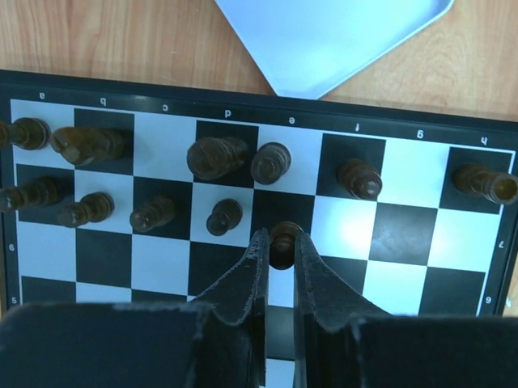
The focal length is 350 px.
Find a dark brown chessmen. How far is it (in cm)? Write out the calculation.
Position in the image: (479, 182)
Edge pixels: (483, 196), (492, 169)
Span in the image = sqrt((492 - 483)**2 + (196 - 169)**2) = 28 px
Actual span ~ 1.2 cm
Depth = focal length * actual span / span in the image = 350 * 1.2 / 28 = 15.0 cm
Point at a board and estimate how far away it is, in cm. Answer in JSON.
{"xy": [420, 246], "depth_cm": 18.2}
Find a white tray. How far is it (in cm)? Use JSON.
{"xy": [312, 40], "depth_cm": 17.7}
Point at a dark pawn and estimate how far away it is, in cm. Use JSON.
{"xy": [227, 212], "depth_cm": 16.9}
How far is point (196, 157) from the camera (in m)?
0.127
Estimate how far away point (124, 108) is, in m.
0.175
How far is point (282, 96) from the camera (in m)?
0.172
